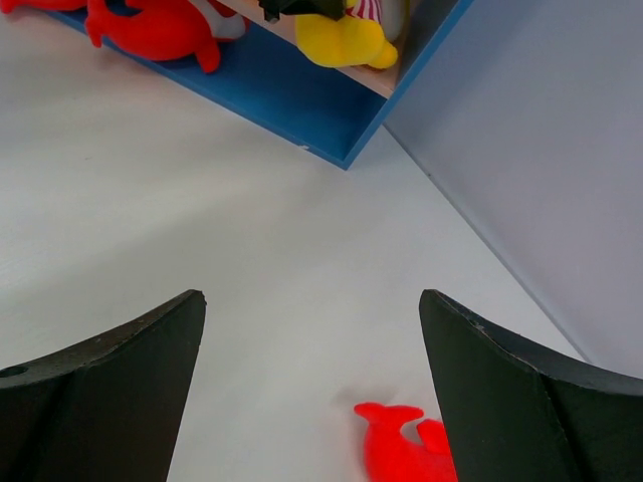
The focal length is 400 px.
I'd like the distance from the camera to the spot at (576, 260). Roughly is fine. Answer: 57 centimeters
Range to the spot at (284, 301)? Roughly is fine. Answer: 43 centimeters
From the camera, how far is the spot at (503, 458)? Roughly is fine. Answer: 8 centimeters
